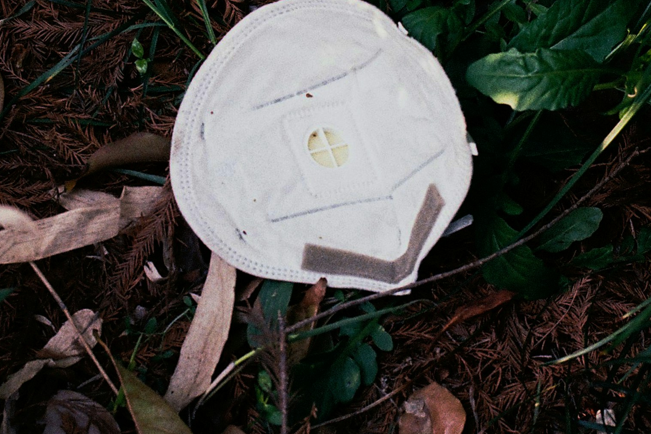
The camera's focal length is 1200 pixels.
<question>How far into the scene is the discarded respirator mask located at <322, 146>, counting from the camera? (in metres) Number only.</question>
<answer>0.607</answer>
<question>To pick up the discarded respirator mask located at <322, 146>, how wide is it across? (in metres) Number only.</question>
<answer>0.146</answer>
